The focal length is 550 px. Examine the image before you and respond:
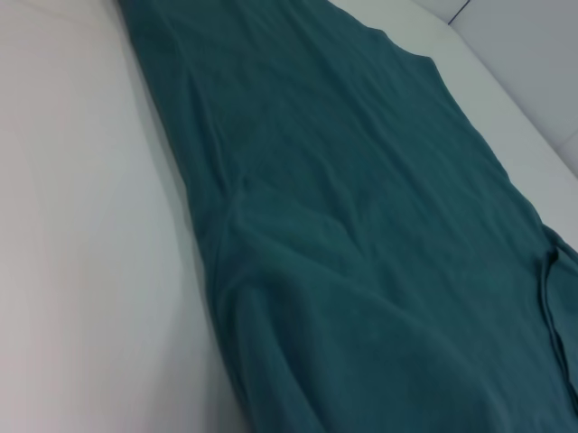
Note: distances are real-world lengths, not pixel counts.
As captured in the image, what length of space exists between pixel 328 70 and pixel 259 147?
0.209 metres

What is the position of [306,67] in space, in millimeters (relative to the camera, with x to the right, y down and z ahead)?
(22, -144, 519)

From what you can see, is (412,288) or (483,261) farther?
(483,261)

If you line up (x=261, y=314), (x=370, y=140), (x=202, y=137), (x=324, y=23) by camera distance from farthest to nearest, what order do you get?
(x=324, y=23) → (x=370, y=140) → (x=202, y=137) → (x=261, y=314)

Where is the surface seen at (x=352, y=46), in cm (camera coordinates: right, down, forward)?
(8.0, -20.2, 64.0)

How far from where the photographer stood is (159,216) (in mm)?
272

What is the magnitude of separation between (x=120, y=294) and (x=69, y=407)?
2.08 inches

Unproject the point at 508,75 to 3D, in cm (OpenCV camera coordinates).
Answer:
(43.9, -28.3, 108.1)

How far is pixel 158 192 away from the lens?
284 millimetres

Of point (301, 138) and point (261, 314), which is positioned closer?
point (261, 314)

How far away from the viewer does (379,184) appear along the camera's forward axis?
1.451ft

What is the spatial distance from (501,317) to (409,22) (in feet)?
2.258

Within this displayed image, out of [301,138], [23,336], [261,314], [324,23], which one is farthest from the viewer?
[324,23]

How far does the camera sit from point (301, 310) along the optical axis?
25.6cm

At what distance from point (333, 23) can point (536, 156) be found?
412 millimetres

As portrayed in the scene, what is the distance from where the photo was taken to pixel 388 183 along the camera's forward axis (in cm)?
45.4

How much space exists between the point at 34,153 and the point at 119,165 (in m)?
0.041

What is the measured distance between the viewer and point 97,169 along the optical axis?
26.9cm

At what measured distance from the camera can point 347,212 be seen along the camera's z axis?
0.379 m

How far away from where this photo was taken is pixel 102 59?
13.21 inches

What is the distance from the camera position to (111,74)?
1.081 feet

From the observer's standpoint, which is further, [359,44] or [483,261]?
[359,44]

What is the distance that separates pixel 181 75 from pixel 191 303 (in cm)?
18.0
